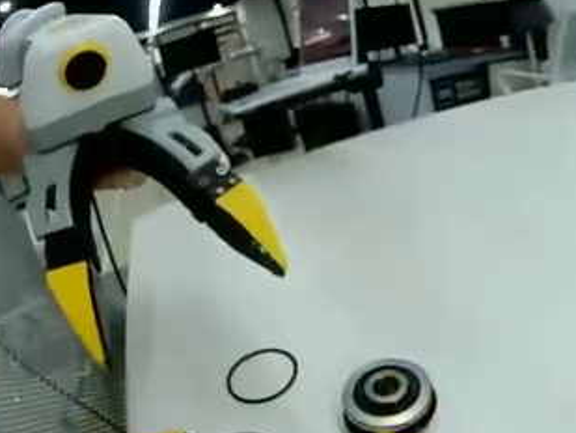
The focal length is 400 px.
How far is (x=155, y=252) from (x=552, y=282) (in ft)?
1.257

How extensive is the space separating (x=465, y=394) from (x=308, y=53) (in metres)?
0.845

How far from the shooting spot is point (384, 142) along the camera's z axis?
1.953 ft

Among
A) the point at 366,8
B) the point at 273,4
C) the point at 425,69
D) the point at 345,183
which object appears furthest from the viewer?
the point at 273,4

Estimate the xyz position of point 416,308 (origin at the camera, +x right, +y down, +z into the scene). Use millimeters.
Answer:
(81, 57, 233)

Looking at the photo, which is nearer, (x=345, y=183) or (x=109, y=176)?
(x=109, y=176)

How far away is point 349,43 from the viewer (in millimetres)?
654

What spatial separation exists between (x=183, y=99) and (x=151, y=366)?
132.31 inches

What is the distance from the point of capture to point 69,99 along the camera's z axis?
17.8 cm

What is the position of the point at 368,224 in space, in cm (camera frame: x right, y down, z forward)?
(7.3, 0.7, 35.4)

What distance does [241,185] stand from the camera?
19.5 cm

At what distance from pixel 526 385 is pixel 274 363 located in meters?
0.142

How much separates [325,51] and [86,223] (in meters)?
0.700

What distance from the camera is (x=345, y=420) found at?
0.163 meters

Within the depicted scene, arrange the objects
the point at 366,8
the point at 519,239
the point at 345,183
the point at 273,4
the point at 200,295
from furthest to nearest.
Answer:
the point at 273,4 → the point at 366,8 → the point at 345,183 → the point at 200,295 → the point at 519,239

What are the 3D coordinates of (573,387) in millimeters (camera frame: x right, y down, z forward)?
(140, 80, 141)

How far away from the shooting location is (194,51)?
3057 millimetres

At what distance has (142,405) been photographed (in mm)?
209

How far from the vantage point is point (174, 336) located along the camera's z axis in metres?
0.270

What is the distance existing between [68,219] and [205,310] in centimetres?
14.8

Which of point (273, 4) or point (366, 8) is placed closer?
point (366, 8)

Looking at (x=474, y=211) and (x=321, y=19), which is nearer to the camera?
(x=474, y=211)

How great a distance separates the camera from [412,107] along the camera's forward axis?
189.6 cm
